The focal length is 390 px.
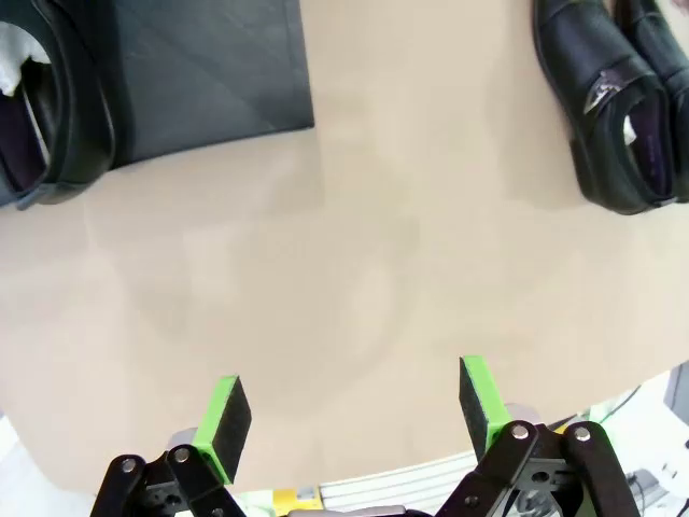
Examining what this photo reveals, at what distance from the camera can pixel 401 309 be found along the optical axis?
1.192 ft

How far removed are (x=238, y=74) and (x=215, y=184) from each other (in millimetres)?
109

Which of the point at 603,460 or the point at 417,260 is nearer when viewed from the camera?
the point at 603,460

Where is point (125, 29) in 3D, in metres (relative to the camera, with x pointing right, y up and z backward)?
(-0.151, 0.160, -0.201)

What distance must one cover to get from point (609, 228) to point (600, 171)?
0.103 m

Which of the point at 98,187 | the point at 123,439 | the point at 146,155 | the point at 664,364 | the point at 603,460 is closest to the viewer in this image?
the point at 603,460

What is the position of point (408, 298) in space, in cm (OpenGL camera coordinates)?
(5.8, -3.2, -36.1)

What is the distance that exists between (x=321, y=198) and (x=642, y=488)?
3.680ft

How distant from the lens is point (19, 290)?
314mm

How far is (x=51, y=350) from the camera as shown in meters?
0.335

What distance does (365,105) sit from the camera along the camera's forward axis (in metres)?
0.312

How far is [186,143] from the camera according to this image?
0.249 m

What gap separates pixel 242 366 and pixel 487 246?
0.262 meters

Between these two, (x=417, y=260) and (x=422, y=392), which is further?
(x=422, y=392)

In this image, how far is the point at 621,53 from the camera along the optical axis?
0.245 metres

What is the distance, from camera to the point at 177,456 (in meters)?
0.091

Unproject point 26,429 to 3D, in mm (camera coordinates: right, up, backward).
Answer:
(-426, -219, -358)

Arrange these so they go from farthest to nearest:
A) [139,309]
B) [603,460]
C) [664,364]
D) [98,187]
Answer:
[664,364], [139,309], [98,187], [603,460]

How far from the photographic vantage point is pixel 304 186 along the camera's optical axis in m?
0.324

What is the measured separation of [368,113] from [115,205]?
239 mm

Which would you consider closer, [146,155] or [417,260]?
[146,155]

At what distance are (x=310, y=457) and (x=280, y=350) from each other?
141mm

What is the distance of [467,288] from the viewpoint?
0.365m
